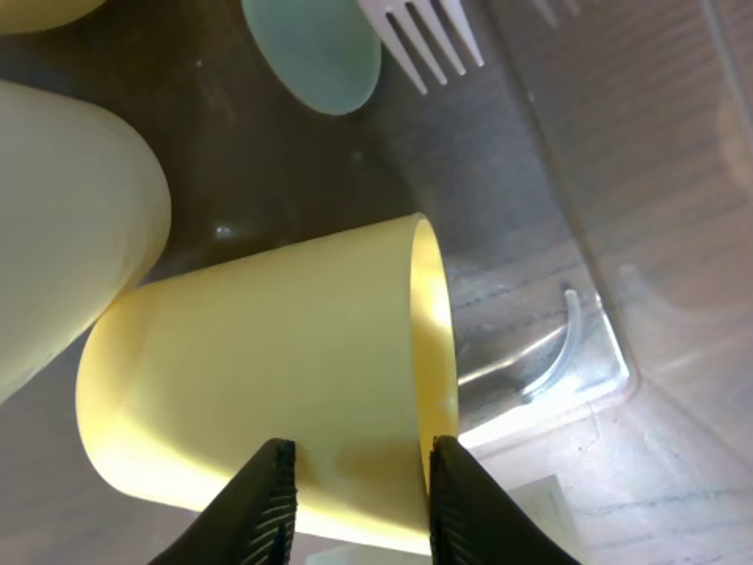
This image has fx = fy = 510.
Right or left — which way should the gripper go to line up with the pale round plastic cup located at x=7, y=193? left
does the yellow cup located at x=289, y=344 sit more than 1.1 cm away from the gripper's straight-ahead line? yes
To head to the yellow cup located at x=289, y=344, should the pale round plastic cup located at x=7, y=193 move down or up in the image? down
